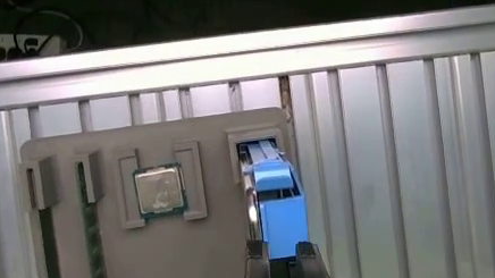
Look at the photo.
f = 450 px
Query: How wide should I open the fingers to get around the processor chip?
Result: Roughly 35 millimeters
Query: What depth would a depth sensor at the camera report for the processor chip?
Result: Roughly 335 millimeters
